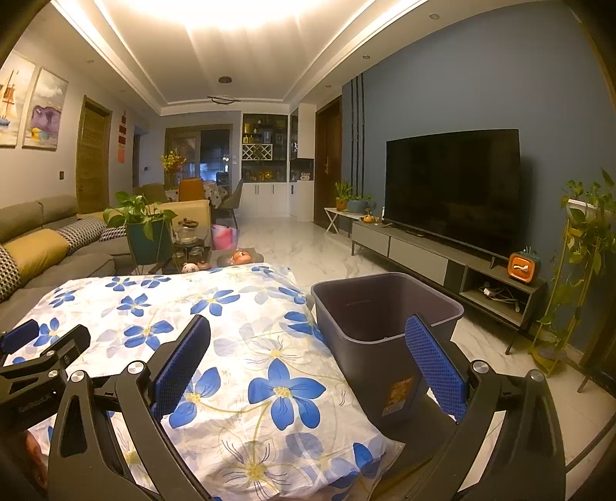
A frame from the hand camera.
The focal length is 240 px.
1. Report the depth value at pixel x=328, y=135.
3.80 m.
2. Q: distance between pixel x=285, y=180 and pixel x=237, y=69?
2.63 m.
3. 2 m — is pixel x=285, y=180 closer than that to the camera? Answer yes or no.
No.
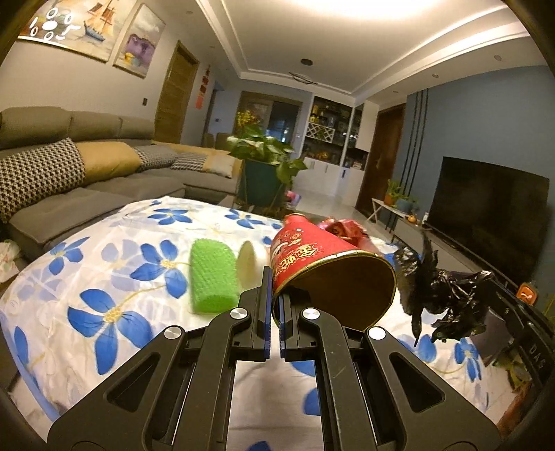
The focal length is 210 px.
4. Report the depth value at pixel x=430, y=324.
0.23 m.
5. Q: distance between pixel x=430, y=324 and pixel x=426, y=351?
0.06 m.
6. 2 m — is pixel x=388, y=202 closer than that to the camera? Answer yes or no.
No.
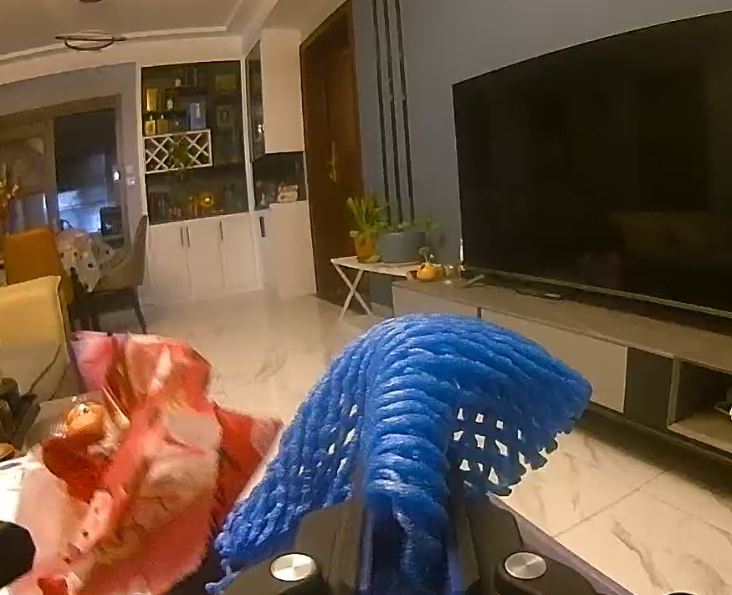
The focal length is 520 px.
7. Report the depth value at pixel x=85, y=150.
4.24 m.
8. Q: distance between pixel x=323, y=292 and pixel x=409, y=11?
2.38 m.
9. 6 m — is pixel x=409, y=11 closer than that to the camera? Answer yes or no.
Yes.
